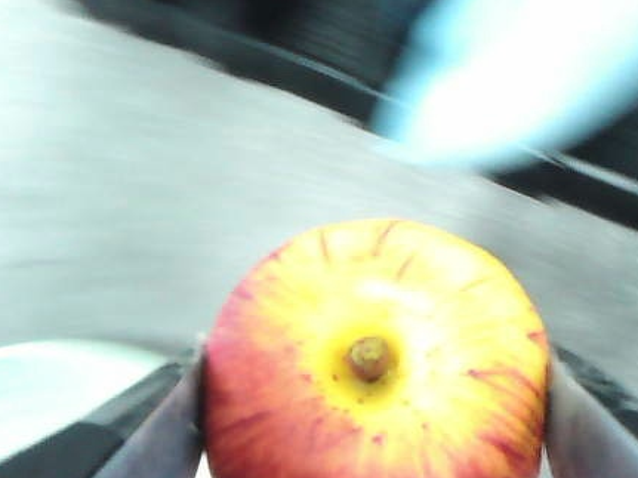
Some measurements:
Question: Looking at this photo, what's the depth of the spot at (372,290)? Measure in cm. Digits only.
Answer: 11.5

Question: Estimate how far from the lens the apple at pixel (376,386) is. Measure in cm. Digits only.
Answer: 10.7

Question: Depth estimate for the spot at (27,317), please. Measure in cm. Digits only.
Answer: 26.1

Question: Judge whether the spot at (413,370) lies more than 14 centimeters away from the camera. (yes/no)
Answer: no

